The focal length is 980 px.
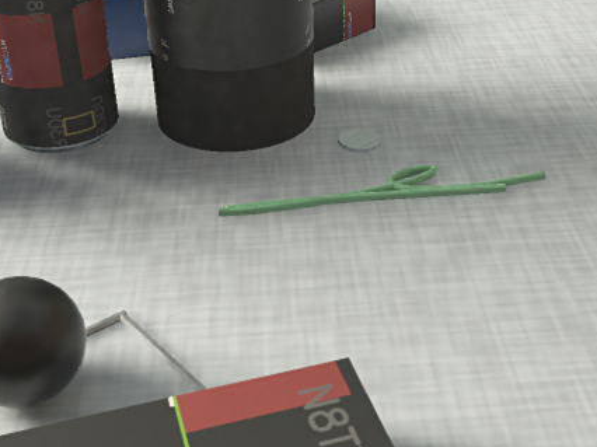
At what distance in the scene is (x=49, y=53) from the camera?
1.365 ft

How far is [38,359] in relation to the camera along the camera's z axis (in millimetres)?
287

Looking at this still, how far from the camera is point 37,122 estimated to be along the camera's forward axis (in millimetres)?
433

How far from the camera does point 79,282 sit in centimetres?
36.2

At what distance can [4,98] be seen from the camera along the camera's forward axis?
1.423 feet

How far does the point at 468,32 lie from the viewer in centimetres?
55.2

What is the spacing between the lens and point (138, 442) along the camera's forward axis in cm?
25.6

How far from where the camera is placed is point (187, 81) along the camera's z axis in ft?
1.404

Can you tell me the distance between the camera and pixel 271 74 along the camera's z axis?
0.427 m
